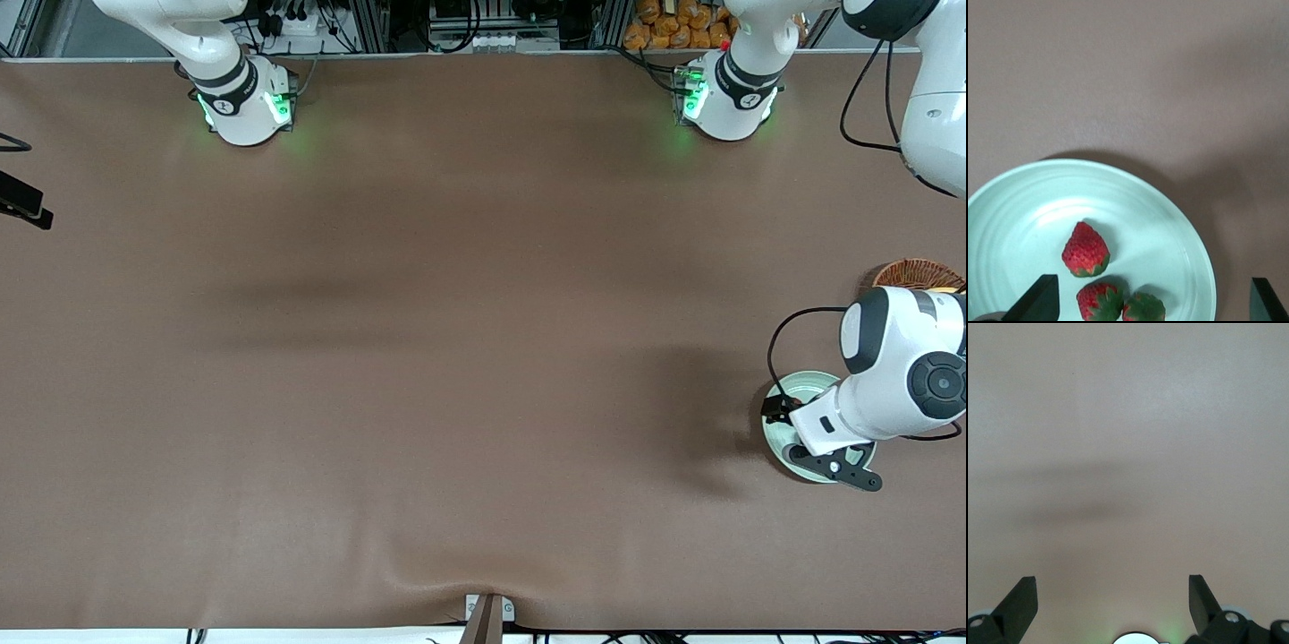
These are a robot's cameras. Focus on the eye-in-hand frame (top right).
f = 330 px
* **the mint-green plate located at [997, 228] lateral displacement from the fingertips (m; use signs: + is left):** +0.122
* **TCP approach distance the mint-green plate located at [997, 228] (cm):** 7.7
